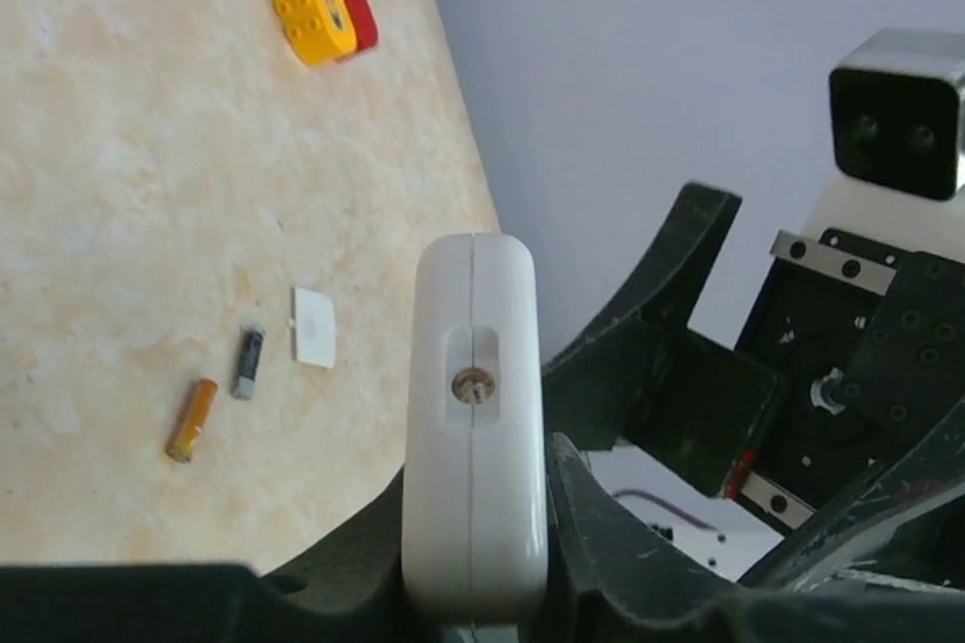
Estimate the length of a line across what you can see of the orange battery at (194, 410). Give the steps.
Actual span ≈ 4.3 cm
Opposite edges: (176, 459), (207, 378)
Span in the image = √((207 − 176)² + (459 − 378)²) = 87 px
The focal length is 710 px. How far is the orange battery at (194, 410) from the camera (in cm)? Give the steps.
Depth = focal length × actual span ÷ span in the image = 710 × 4.3 ÷ 87 = 35.1 cm
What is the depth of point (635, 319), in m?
0.239
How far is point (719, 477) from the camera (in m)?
0.244
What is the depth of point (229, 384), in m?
0.381
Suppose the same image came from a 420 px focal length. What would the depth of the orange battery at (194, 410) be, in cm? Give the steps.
Depth = focal length × actual span ÷ span in the image = 420 × 4.3 ÷ 87 = 20.8 cm
